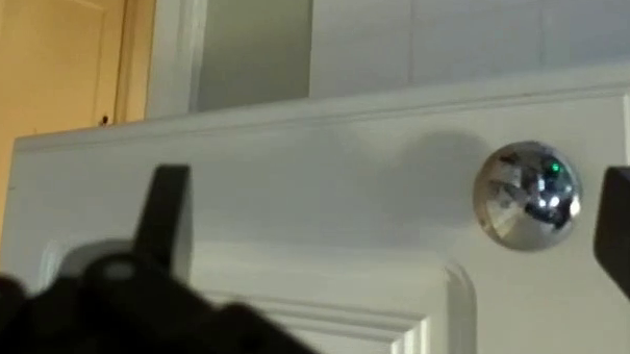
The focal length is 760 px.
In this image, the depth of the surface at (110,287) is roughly 111 mm.
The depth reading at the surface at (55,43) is 3190 mm.
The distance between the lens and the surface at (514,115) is 232 mm.
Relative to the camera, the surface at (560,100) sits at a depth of 224 mm.
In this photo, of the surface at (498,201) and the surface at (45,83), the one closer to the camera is the surface at (498,201).
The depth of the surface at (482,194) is 222 mm.
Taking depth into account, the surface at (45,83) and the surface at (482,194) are 3177 mm apart.
